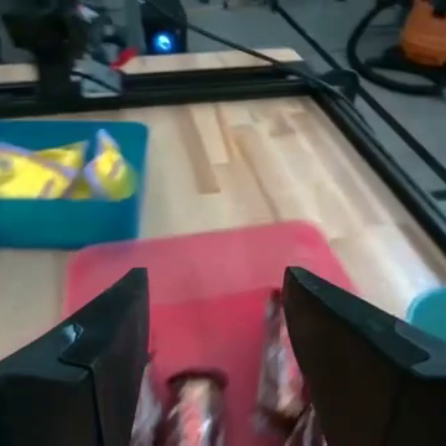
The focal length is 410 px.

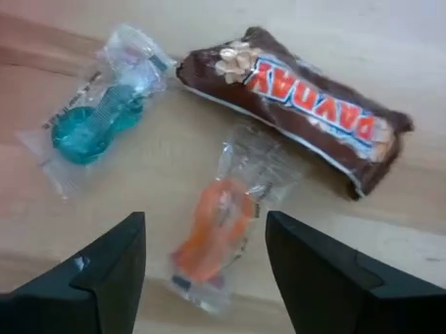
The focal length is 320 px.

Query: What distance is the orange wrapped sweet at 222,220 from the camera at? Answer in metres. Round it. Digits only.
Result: 0.15
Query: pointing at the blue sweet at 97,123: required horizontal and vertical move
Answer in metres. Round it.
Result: left by 0.05, then up by 0.03
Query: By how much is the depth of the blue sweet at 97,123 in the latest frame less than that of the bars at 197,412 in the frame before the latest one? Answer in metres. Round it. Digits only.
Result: 0.10
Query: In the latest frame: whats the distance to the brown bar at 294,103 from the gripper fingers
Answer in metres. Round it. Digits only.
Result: 0.06
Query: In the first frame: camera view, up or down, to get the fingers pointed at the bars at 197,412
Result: down
